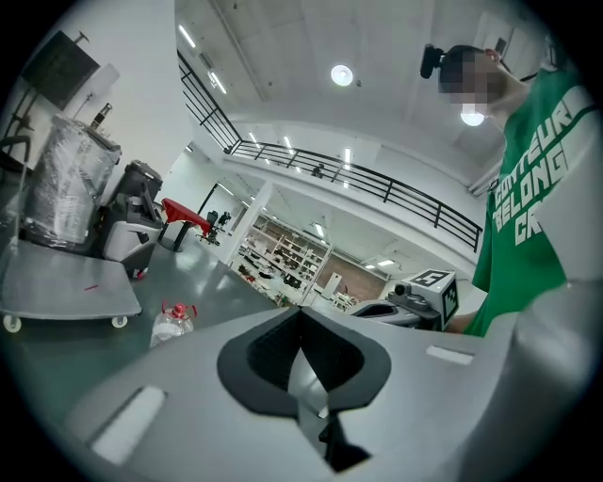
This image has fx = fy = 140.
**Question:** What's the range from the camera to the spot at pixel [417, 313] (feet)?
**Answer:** 0.5 feet.

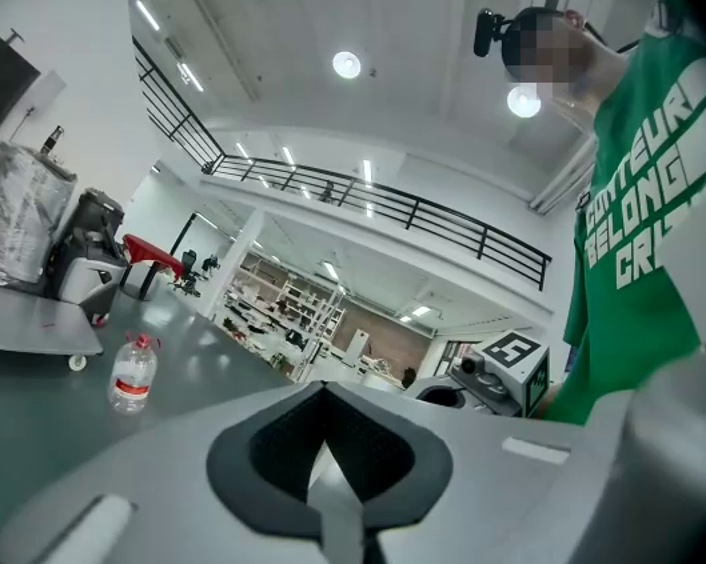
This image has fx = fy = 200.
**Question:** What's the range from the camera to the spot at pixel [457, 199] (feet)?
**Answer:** 12.6 feet.

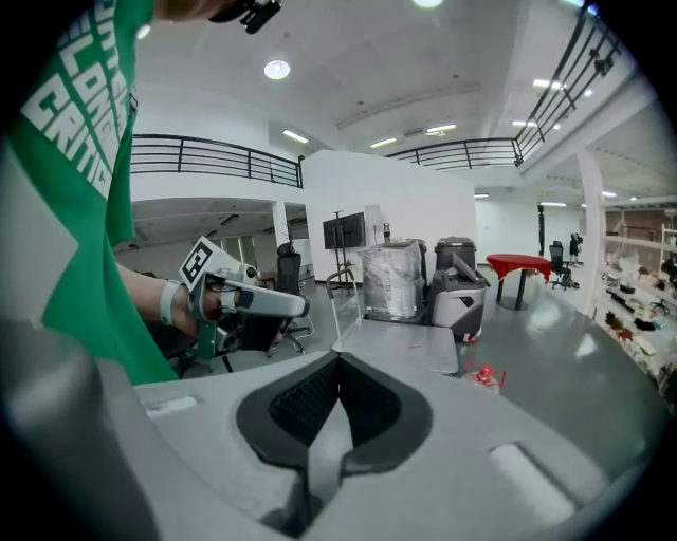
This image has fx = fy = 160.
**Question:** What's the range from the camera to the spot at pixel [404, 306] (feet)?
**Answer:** 5.6 feet.

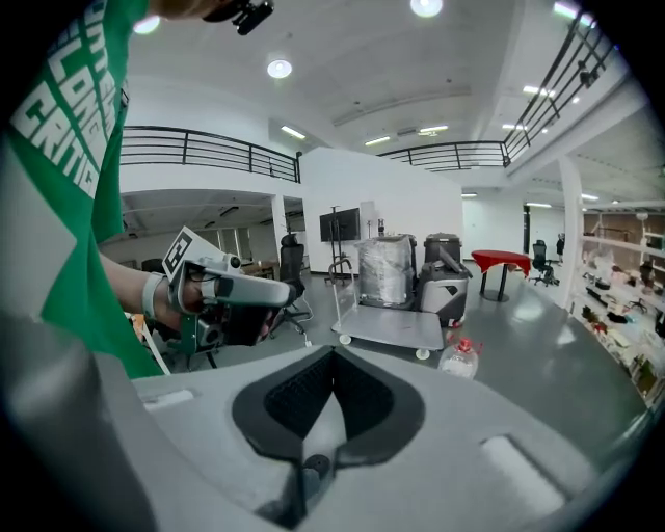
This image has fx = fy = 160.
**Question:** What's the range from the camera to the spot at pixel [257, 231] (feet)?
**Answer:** 26.0 feet.

